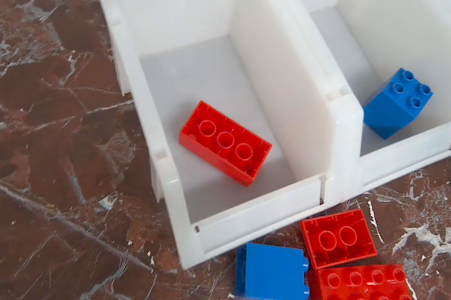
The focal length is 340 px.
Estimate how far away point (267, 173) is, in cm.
27.1
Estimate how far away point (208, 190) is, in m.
0.260
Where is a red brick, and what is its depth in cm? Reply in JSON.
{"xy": [225, 142], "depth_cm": 25.9}
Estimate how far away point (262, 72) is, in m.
0.273
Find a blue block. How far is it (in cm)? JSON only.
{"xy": [272, 279], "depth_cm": 21.5}
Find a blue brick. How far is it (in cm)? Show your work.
Location: (396, 100)
Edge pixels: (380, 90), (414, 120)
Size in the image = √((414 - 380)² + (120 - 90)²) = 45 px
Real size ≈ 3.3 cm
Distance from the camera = focal length × real size / size in the image = 340 × 3.3 / 45 = 24.9 cm
